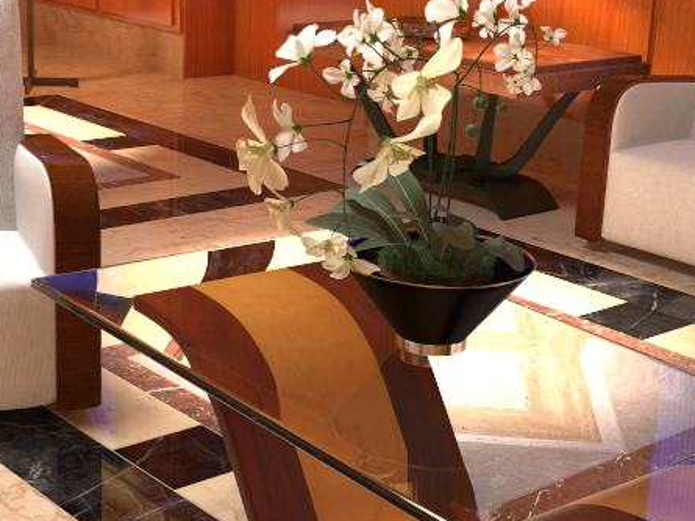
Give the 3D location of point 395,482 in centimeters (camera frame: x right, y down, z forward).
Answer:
(6, 30, 187)

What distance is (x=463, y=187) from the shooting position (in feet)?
17.1

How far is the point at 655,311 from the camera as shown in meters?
4.17

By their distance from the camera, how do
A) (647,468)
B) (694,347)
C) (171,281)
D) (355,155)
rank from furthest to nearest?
(355,155) > (694,347) > (171,281) > (647,468)

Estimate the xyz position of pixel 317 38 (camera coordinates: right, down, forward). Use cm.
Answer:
(-5, -35, 216)

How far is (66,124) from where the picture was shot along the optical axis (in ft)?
21.0

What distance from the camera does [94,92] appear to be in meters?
7.19

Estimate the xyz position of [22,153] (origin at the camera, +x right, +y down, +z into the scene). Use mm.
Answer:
(-782, -258, 3309)

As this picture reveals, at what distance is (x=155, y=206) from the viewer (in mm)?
5060

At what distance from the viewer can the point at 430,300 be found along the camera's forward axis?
2.22 m

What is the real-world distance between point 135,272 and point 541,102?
3.35 m

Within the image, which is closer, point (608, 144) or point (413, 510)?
point (413, 510)

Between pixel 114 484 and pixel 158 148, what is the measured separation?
324cm

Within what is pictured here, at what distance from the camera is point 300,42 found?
2118 mm

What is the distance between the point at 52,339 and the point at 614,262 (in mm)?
2193

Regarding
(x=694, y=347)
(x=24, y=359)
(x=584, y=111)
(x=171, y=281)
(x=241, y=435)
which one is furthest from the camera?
(x=584, y=111)

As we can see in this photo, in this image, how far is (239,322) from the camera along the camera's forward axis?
246 centimetres

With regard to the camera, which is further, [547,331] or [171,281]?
[171,281]

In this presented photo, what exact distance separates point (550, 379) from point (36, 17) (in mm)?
7219

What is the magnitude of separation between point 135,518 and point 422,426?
0.93 m

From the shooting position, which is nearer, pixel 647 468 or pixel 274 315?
pixel 647 468

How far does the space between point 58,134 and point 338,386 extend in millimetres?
4242

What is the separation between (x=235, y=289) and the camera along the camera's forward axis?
104 inches
